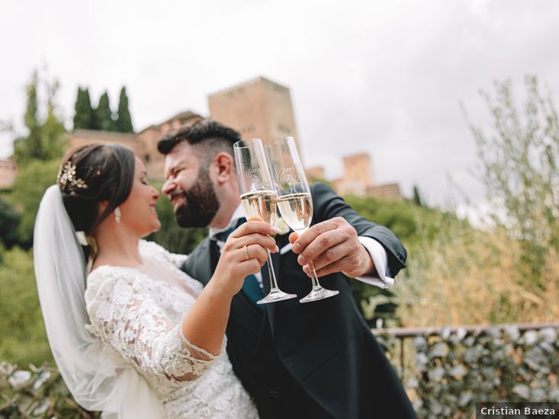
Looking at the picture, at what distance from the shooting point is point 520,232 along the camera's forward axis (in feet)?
13.7

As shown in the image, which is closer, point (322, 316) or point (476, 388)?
point (322, 316)

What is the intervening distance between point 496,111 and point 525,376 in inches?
97.6

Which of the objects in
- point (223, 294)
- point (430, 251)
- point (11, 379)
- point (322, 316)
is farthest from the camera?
point (430, 251)

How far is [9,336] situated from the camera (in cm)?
962

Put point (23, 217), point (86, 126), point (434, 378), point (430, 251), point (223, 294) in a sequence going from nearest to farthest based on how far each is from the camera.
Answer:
point (223, 294)
point (434, 378)
point (430, 251)
point (23, 217)
point (86, 126)

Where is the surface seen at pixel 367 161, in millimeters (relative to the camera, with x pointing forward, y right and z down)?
(54364, 9731, -5281)

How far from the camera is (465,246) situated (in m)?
4.74

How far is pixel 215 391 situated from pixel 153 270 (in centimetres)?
52

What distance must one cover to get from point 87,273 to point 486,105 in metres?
3.91

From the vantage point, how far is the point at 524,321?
12.5 feet

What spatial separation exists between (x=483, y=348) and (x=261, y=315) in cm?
179

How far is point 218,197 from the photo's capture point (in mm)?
1920

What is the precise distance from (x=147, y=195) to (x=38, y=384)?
3.16 feet

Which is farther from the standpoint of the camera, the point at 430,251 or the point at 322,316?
the point at 430,251

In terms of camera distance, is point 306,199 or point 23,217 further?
point 23,217

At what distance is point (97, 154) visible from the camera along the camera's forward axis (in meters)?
1.73

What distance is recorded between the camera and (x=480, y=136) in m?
4.40

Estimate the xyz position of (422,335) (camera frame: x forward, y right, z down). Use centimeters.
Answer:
(286, 82, 73)

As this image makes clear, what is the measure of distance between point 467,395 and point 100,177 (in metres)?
2.31

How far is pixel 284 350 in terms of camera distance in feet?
4.92

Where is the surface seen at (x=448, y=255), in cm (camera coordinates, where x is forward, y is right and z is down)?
(456, 155, 42)

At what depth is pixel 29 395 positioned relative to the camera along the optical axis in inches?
77.3
